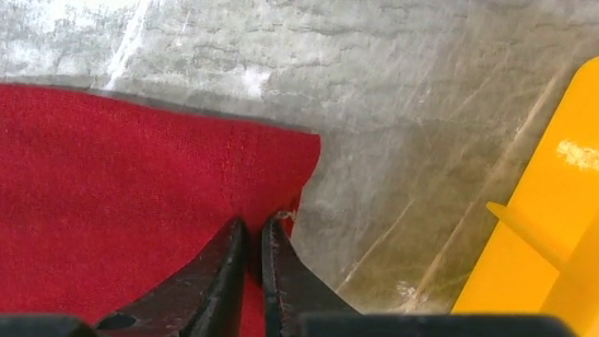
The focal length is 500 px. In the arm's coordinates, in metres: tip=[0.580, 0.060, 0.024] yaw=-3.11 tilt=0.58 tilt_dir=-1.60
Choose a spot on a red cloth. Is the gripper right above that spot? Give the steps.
Red cloth: at (9, 199)
Going straight down, the gripper lands at: (253, 230)
Offset right in the picture ~ -0.072 m
Offset up in the picture ~ 0.009 m
Picture right, in the arm's axes = (cos(yaw), sin(yaw)) = (cos(-3.11), sin(-3.11)) = (-1.000, -0.032)
Picture up, in the arm's axes = (-sin(yaw), cos(yaw)) = (0.032, -1.000)
Move = offset right * picture right + offset up * picture up = -0.072 * (-1.000, -0.032) + 0.009 * (0.032, -1.000) = (0.072, -0.007) m
New position = tip + move = (0.580, 0.060) + (0.072, -0.007) = (0.652, 0.053) m
Length of the move = sqrt(0.072**2 + (-0.007)**2) = 0.072 m
Lined up (within 0.02 m)? 0.072 >= 0.02, so no
